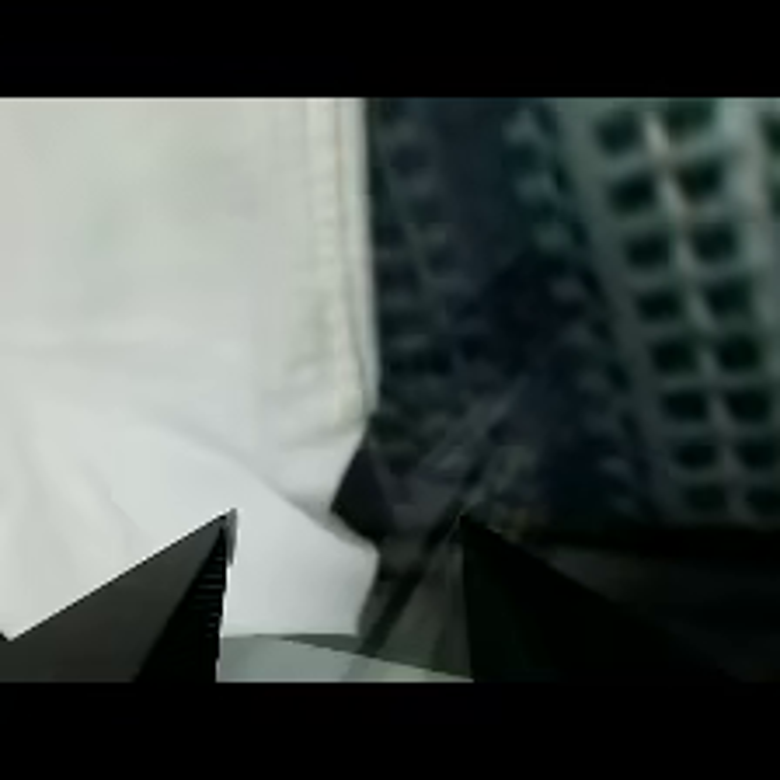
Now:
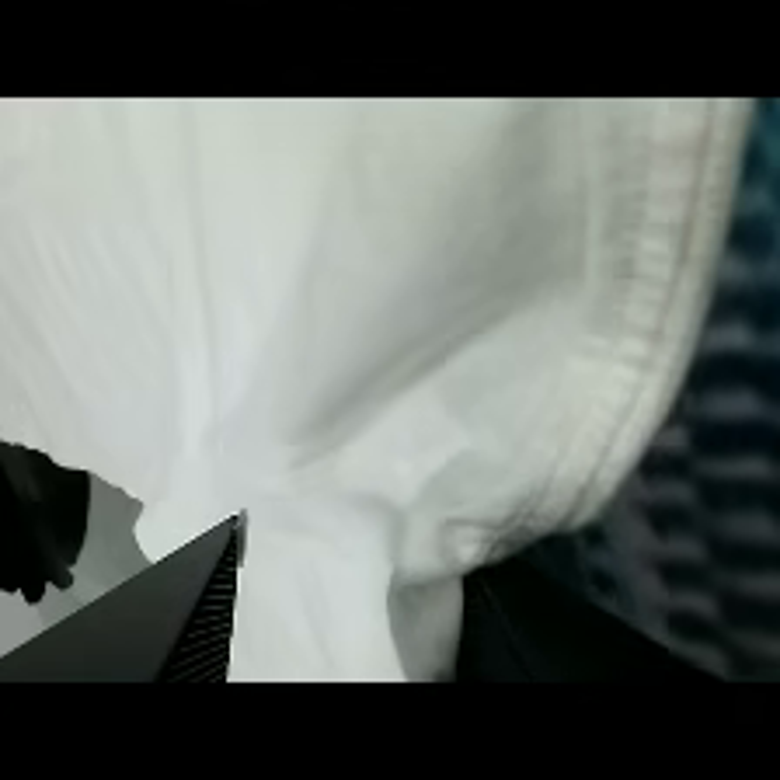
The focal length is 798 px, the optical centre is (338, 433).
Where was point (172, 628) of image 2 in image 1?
on the gripper
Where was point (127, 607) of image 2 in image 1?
on the gripper
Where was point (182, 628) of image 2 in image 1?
on the gripper
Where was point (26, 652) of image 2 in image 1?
on the gripper
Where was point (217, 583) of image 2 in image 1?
on the gripper
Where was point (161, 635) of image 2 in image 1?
on the gripper
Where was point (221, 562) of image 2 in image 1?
on the gripper
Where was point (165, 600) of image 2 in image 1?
on the gripper
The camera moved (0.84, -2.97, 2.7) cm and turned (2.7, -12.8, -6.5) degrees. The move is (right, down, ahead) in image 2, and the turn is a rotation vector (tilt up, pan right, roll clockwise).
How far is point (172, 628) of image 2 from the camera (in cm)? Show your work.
Same point in image 1: it moves with the camera, so can't triangulate
Depth ≈ 13.7 cm
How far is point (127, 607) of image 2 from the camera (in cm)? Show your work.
Same point in image 1: it moves with the camera, so can't triangulate
Depth ≈ 14.0 cm
